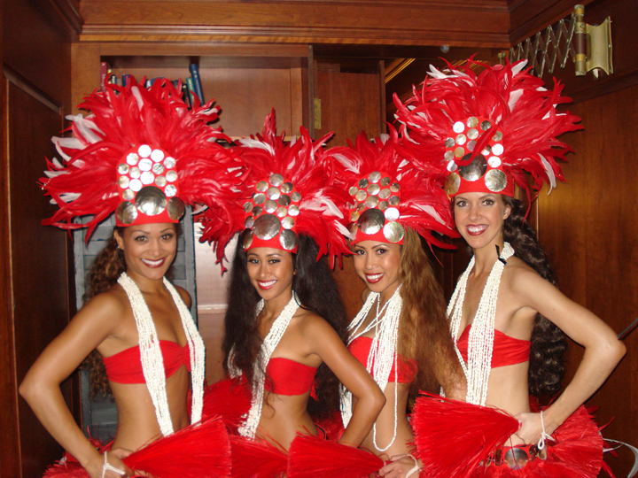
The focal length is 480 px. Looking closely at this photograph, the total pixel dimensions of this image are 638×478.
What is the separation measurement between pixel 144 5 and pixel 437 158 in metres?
1.79

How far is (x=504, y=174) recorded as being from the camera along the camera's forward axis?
1.79 metres

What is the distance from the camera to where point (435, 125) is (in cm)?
189

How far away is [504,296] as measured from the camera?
69.1 inches

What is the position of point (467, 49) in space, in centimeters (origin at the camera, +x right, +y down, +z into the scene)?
(85, -108, 276)

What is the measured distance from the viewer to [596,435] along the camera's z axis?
1.79 m

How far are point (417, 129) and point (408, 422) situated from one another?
3.85 ft

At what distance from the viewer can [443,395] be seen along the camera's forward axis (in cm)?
190

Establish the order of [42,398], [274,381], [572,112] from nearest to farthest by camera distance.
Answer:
1. [42,398]
2. [274,381]
3. [572,112]

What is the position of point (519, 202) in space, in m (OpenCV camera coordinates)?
(0.80, -0.15, 1.94)

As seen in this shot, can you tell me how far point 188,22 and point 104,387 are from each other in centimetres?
188

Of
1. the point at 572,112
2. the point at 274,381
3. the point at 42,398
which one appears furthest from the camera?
the point at 572,112

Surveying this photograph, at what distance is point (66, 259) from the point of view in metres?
2.43

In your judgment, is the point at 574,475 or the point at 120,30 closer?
the point at 574,475

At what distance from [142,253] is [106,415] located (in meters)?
1.11

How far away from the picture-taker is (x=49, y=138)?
2.24m

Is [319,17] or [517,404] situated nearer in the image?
[517,404]

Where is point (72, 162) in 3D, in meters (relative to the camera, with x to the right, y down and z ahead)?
(-0.86, -0.27, 1.70)

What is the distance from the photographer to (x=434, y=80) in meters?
1.91

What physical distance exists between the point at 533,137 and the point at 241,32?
1657 millimetres

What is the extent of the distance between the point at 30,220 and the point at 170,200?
691 mm

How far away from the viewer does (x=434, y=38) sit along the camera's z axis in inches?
106
